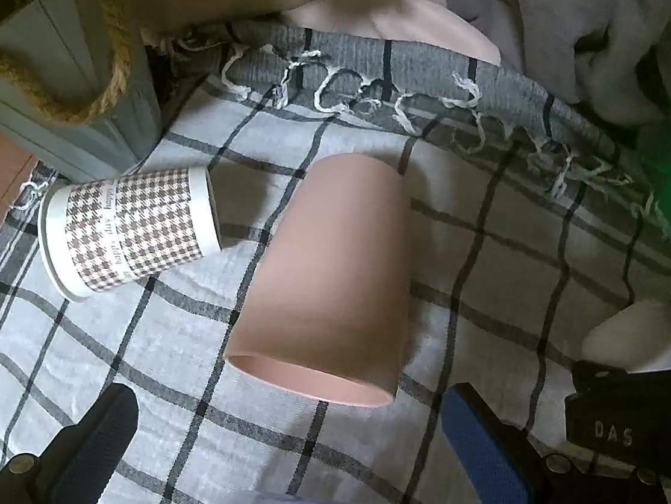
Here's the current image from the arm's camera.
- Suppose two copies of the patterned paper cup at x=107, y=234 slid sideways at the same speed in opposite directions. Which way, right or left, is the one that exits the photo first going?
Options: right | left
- left
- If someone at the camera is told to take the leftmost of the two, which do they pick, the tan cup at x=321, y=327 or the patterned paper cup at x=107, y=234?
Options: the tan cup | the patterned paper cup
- the patterned paper cup
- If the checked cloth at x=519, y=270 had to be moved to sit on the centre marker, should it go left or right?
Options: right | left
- left
